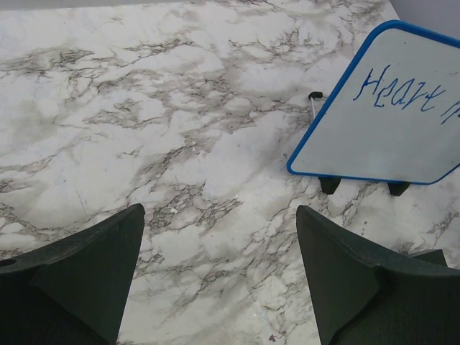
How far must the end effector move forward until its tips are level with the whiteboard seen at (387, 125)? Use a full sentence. The along-axis distance from the fingertips to the whiteboard seen at (387, 125) works out to 19.2 cm.
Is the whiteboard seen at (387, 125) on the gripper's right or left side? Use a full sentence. Relative to the gripper, the whiteboard seen at (387, 125) is on the right.
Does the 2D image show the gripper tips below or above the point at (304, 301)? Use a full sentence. The gripper tips appear above the point at (304, 301) in the 2D image.
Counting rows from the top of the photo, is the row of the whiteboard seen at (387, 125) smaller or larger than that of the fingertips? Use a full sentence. The row number is smaller for the whiteboard seen at (387, 125).
